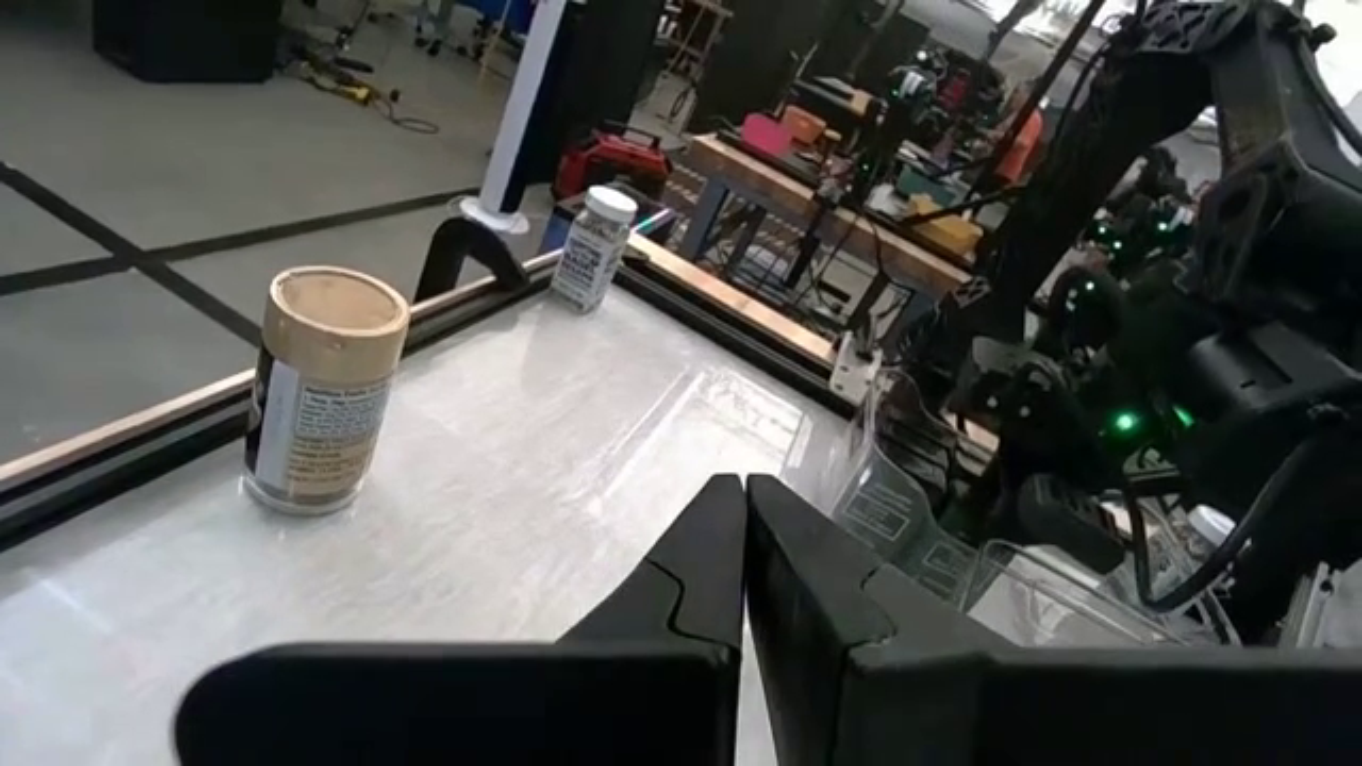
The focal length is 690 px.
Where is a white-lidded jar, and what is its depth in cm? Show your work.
Position in the image: (596, 243)
Opposite edges: (572, 305), (616, 189)
Size in pixels = √((616 − 572)² + (305 − 189)²) = 124 px
Real size ≈ 11.2 cm
Distance from the camera = focal length × real size ÷ size in pixels = 690 × 11.2 ÷ 124 = 62.3 cm
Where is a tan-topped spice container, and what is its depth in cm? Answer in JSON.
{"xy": [320, 394], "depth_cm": 30.3}
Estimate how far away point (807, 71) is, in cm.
310.5
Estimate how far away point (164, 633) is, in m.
0.276
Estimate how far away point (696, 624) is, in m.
0.060
